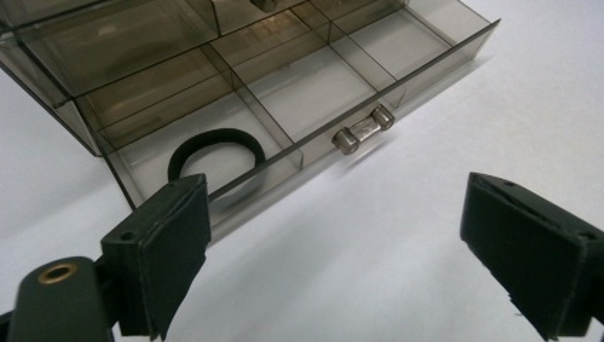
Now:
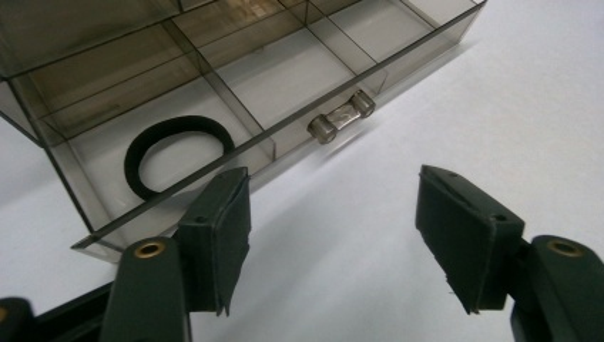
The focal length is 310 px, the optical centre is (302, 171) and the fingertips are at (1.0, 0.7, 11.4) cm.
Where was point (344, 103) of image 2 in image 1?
[365, 117]
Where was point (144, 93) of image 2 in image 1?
[183, 107]
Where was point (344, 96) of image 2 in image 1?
[365, 110]
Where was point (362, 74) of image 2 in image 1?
[383, 91]
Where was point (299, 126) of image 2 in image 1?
[325, 138]
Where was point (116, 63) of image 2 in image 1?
[160, 82]
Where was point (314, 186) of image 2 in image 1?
[336, 193]
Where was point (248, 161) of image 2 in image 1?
[277, 170]
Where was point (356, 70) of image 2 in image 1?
[376, 86]
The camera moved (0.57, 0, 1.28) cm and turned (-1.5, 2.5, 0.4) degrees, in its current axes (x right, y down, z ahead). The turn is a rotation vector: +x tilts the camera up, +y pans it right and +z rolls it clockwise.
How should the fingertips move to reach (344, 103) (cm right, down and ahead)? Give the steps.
Match in image 1: (365, 117)
Lens distortion: small
Without the rotation = (365, 117) rotated by (1.5, -2.5, -0.4) degrees = (351, 109)
Disparity in x = 351 - 344 = 7 px, too small to triangulate
Depth by eye ≈ 14.8 cm
Right of the camera = (x - centre x) * depth / focal length = (344 - 302) * 14.8 / 310 = 2.0 cm
Down from the camera = (y - centre y) * depth / focal length = (103 - 171) * 14.8 / 310 = -3.2 cm
Offset = (right, down, depth) - fingertips = (2.0, -3.2, 14.8) - (1.0, 0.7, 11.4) = (1.0, -3.9, 3.4) cm
Would the fingertips close on that exact spot? no
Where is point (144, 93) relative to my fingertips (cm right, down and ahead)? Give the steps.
Match in image 1: (183, 107)
Lens distortion: small
Without the rotation = (183, 107) rotated by (1.5, -2.5, -0.4) degrees = (166, 98)
Disparity in x = 166 - 144 = 22 px
Pixels from centre = 166 - 302 = -136 px
Depth = (focal length * move right - pixels from centre * move ahead) / disparity = (310 * 0.57 - (-136) * 1.28) / 22 = (176.7 - (-174.08)) / 22 = 350.78 / 22 = 15.9 cm
Right of the camera = (x - centre x) * depth / focal length = (144 - 302) * 15.9 / 310 = -8.1 cm
Down from the camera = (y - centre y) * depth / focal length = (93 - 171) * 15.9 / 310 = -4.0 cm
Offset = (right, down, depth) - fingertips = (-8.1, -4.0, 15.9) - (1.0, 0.7, 11.4) = (-9.1, -4.7, 4.5) cm
Would the fingertips close on that exact spot? no
